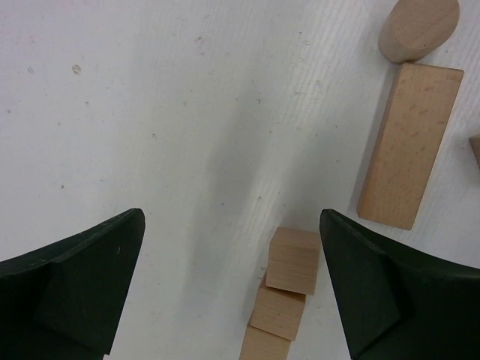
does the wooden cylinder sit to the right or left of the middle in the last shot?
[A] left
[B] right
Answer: [B] right
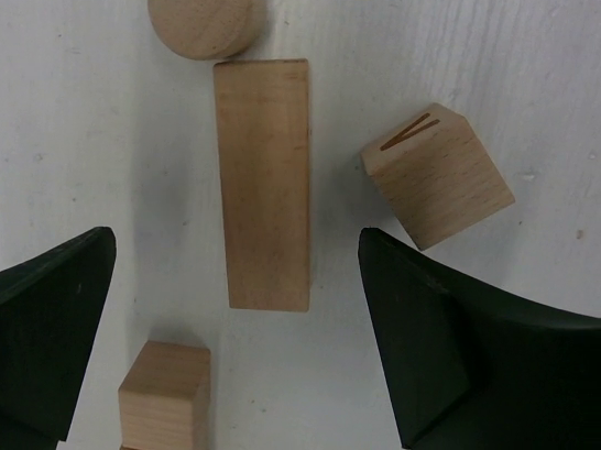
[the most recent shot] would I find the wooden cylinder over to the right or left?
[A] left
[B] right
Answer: [A] left
